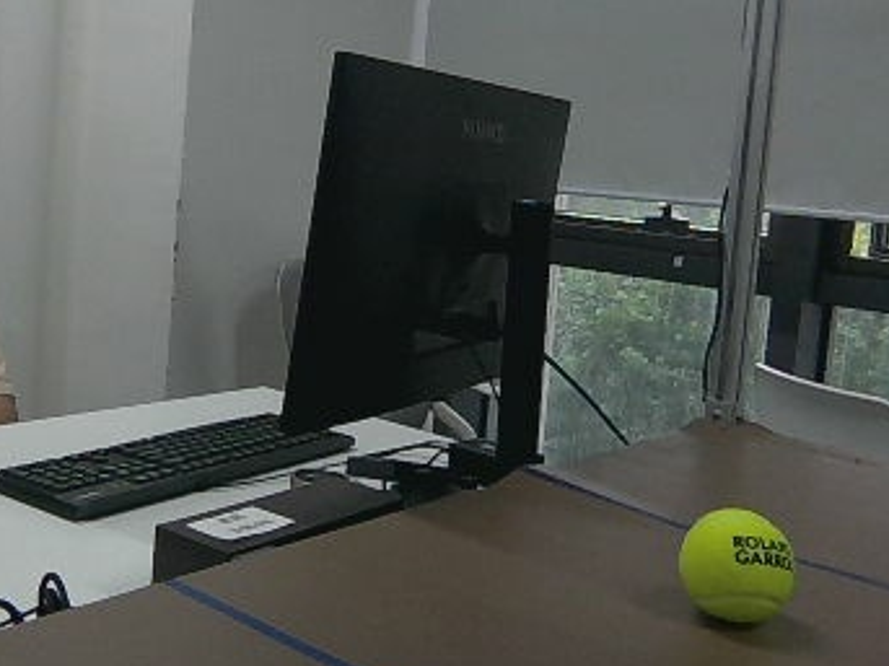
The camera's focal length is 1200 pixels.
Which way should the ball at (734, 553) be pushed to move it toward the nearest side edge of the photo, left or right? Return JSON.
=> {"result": "right"}
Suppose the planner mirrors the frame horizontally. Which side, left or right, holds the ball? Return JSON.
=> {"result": "left"}
